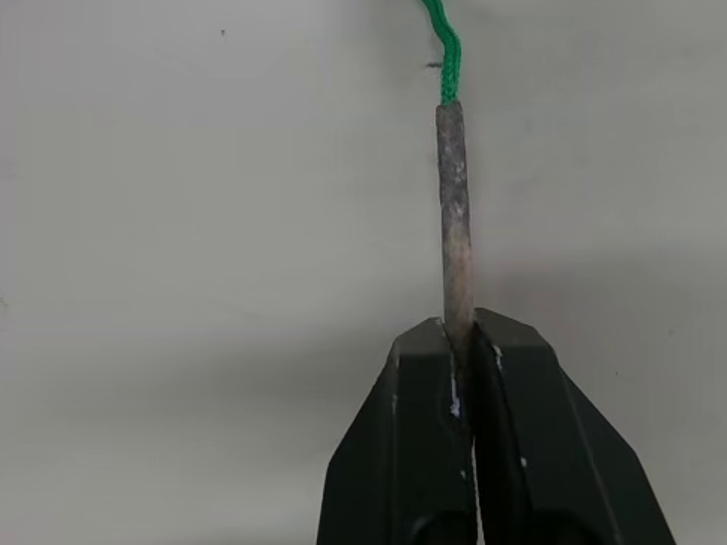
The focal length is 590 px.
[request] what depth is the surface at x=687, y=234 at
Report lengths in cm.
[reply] 10.1 cm
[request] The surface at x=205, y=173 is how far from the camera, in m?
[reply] 0.112 m
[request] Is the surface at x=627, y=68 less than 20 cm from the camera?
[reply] Yes
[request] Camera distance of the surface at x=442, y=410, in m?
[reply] 0.068 m
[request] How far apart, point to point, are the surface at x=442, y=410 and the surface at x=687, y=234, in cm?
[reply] 6.3 cm
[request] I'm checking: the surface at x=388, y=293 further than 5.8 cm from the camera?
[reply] Yes
